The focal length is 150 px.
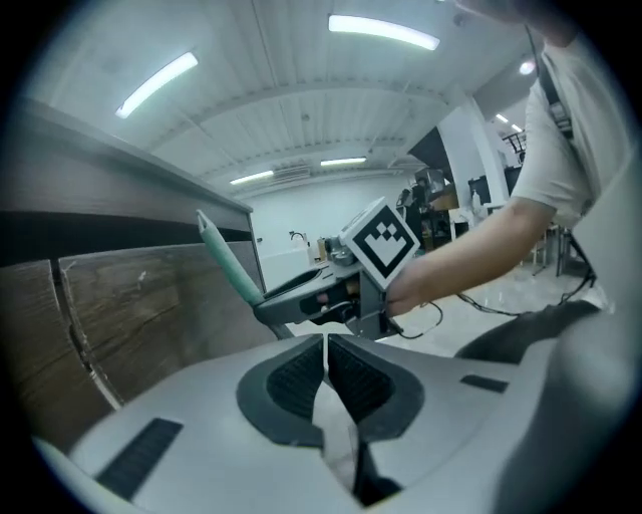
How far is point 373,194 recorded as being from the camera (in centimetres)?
484.9

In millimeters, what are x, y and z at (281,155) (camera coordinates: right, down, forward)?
(-1025, -2469, 3114)

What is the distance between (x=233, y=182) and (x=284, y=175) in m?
1.477

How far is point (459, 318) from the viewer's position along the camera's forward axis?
778 millimetres

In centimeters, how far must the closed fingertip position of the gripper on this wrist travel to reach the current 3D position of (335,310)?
5.8

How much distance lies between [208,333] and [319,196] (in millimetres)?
5116

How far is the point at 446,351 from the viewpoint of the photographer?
22.74 inches

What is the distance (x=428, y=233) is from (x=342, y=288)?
3.867 metres

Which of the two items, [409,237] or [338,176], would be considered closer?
[409,237]

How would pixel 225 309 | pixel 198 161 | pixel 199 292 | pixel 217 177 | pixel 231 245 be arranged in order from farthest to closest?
pixel 217 177 → pixel 198 161 → pixel 231 245 → pixel 225 309 → pixel 199 292

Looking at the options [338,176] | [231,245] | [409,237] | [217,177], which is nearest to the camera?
[409,237]

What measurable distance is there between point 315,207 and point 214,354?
197.53 inches

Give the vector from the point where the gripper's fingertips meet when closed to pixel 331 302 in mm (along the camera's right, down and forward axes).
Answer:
(-1, -7, 43)

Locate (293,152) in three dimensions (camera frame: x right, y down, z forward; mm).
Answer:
(-738, -2539, 3121)

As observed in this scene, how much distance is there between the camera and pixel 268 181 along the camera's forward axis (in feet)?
14.031

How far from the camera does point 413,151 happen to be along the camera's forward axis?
3.328 meters

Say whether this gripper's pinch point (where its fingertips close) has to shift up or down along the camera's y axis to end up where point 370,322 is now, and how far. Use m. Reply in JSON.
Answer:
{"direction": "down", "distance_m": 0.022}

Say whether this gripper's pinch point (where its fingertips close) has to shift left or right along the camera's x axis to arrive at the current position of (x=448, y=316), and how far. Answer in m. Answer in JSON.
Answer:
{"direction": "right", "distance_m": 0.864}

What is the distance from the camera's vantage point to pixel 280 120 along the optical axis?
2.140 meters

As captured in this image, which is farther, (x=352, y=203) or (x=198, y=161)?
(x=352, y=203)

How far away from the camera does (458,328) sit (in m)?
0.696

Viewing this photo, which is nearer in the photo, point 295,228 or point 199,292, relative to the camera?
point 199,292

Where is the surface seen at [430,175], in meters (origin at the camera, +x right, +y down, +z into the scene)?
(2.655, -2.088, 3.031)

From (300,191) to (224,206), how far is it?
16.458 ft

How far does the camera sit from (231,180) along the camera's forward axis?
3.548 meters

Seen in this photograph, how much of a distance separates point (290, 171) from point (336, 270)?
4.685 metres

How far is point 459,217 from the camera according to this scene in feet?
6.052
